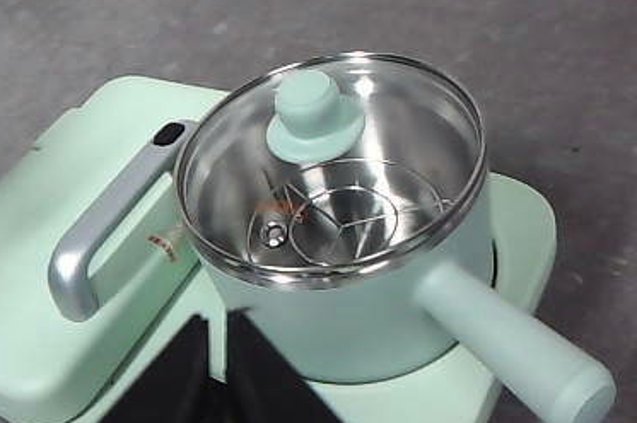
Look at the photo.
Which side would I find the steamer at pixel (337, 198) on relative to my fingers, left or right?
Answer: Right
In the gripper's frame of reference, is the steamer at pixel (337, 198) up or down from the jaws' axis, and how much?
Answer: Down: 89 mm
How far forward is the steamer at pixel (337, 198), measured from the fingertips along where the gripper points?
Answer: 250 mm
